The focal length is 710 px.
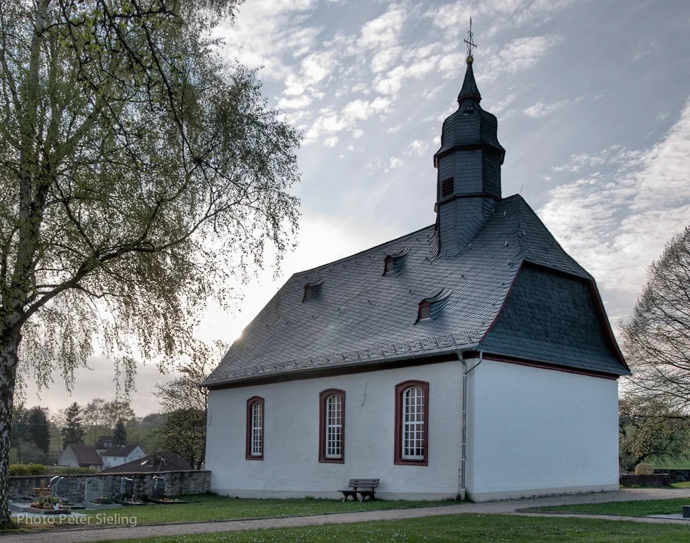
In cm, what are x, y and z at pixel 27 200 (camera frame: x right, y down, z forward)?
(-483, -109, 1080)

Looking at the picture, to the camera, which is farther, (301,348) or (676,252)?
(676,252)

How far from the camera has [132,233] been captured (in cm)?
1127

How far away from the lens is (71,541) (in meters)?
9.47

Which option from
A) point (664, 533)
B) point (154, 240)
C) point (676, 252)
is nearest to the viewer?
point (664, 533)

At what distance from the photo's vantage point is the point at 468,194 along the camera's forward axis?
2153 centimetres

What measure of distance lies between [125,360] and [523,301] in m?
10.3

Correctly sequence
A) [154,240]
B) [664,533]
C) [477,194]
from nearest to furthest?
[664,533] → [154,240] → [477,194]

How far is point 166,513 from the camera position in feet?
52.5

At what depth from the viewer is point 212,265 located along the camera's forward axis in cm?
1197

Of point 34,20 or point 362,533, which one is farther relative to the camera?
point 34,20

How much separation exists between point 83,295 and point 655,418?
23548 mm

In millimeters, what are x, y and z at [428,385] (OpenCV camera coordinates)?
(2030, 2789, 17312)

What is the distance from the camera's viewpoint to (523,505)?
587 inches

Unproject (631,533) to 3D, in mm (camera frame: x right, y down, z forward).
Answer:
(3854, 3530, 9531)

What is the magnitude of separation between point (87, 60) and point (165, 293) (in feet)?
19.4

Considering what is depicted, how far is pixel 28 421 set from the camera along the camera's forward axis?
6625cm

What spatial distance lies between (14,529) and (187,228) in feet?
18.0

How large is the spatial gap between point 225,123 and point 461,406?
8.42 meters

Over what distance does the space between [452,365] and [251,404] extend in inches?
375

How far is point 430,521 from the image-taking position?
11.4m

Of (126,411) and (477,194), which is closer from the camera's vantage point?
(126,411)

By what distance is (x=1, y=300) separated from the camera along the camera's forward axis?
10.6m
